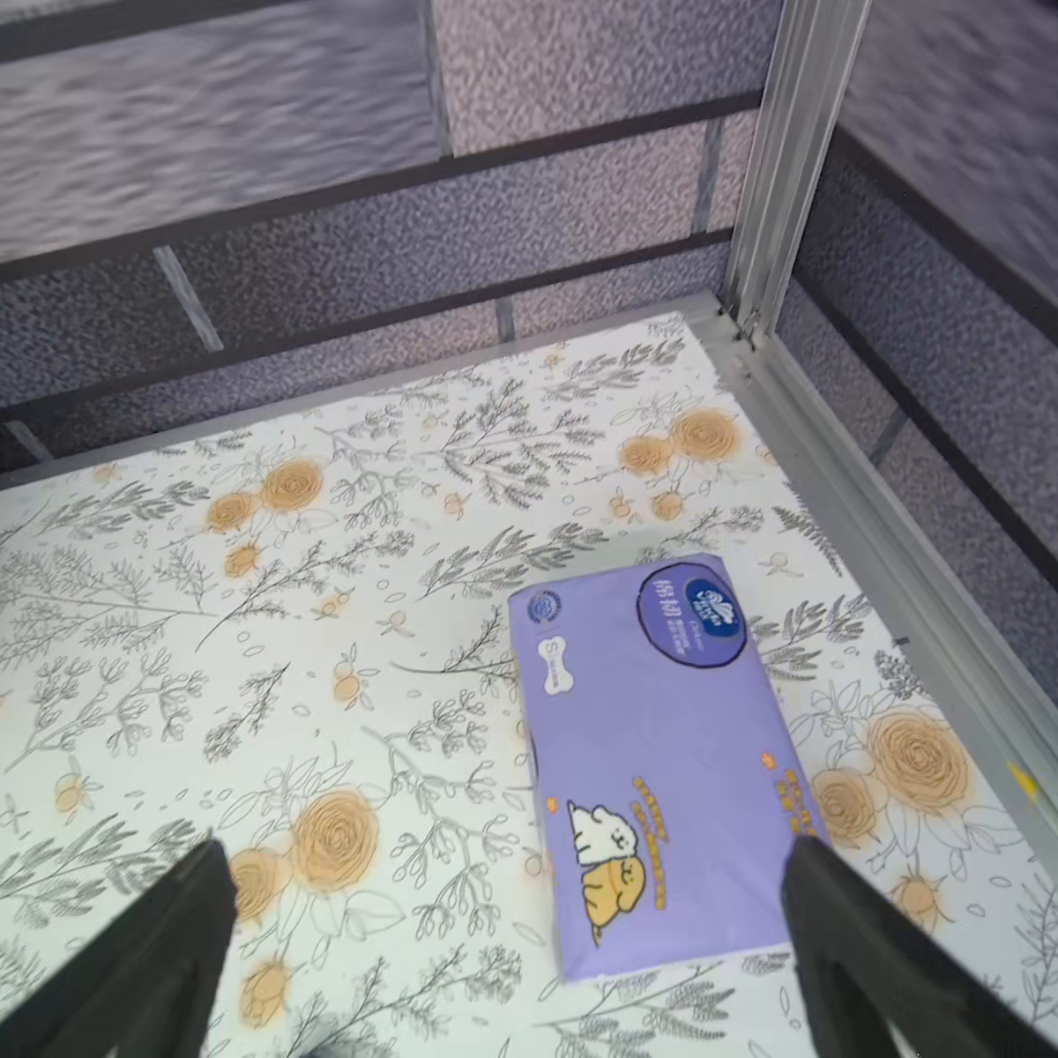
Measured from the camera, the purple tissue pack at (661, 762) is 21.0 centimetres away.
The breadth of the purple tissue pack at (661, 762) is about 9.4 centimetres.
